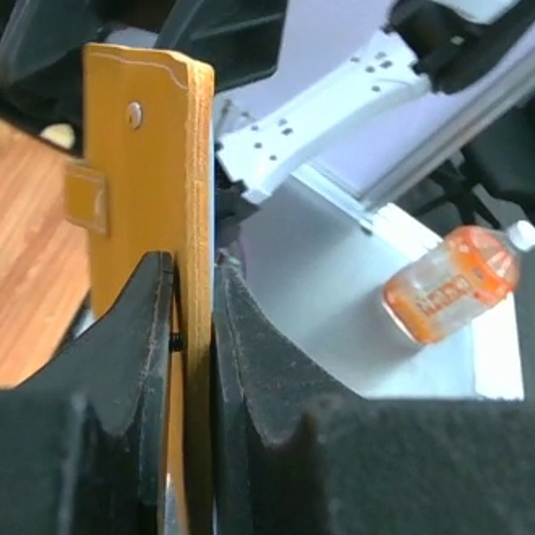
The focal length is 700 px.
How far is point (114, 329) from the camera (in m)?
0.101
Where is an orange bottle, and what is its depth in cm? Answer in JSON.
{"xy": [457, 281], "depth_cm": 81.9}
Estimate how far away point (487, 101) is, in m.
0.871
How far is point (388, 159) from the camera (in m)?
0.970
